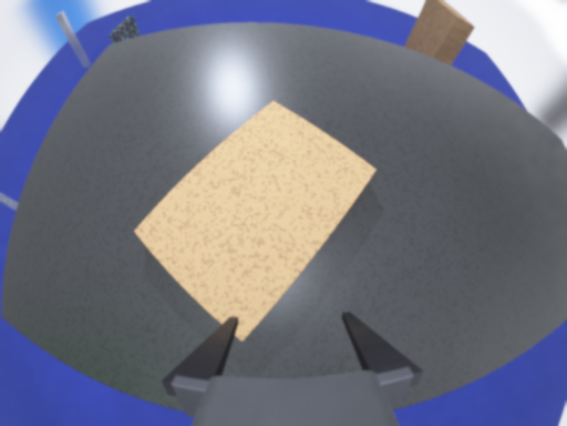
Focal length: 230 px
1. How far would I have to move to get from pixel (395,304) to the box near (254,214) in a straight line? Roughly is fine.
About 191 mm.
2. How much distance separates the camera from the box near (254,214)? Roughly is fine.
About 228 mm.
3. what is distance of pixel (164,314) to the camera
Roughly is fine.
About 213 mm.
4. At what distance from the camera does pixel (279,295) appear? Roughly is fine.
About 203 mm.
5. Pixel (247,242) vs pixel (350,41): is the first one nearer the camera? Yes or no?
Yes.
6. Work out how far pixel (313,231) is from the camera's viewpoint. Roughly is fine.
About 226 mm.
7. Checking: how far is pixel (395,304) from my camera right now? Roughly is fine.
About 231 mm.
